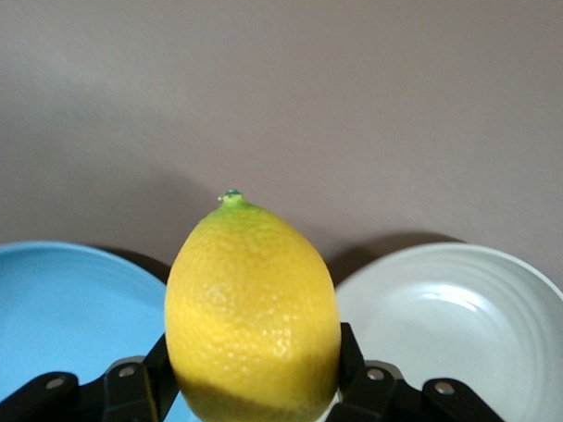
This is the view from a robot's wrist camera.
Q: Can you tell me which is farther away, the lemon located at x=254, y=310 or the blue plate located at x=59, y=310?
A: blue plate
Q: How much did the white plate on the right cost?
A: I can't tell the price of the white plate from the photo.
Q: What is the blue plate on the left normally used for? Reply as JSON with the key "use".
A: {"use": "serving food"}
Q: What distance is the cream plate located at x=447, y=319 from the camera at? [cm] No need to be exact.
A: 23
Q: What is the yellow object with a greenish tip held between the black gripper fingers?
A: A lemon
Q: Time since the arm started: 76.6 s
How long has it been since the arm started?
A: It has been 76.6 s since the arm started.
